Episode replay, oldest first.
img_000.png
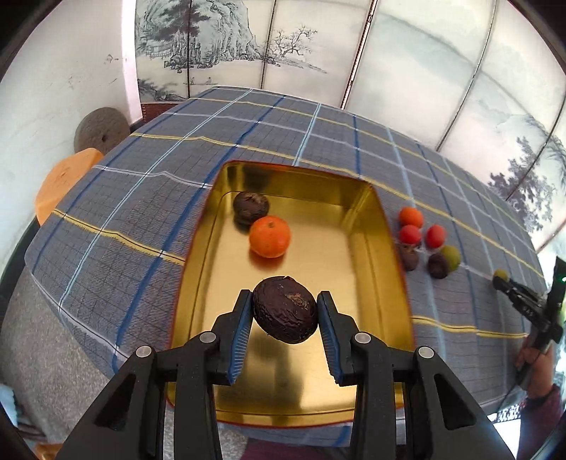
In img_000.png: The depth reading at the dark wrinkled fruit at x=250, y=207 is 21.9 centimeters.
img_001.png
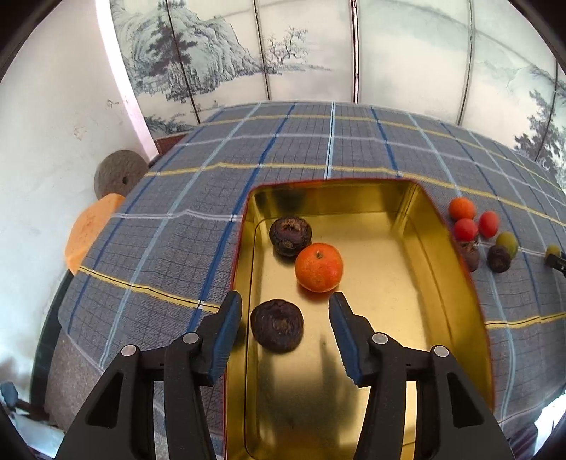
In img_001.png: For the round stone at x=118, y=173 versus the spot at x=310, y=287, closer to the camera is the spot at x=310, y=287.
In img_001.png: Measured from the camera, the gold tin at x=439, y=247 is 16.1 centimeters away.
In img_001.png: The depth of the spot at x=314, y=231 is 22.2 centimeters.
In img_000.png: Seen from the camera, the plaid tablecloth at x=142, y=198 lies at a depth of 23.3 centimeters.
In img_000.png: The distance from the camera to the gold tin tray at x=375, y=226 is 22.4 centimeters.
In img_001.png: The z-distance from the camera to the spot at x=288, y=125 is 40.4 centimeters.
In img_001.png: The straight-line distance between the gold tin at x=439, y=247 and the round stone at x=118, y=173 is 163.3 centimeters.
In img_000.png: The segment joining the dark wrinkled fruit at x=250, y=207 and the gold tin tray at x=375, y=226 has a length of 13.6 centimeters.
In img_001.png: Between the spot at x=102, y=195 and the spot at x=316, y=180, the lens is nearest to the spot at x=316, y=180.
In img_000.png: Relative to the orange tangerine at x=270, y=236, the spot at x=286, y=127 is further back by 19.7 centimeters.
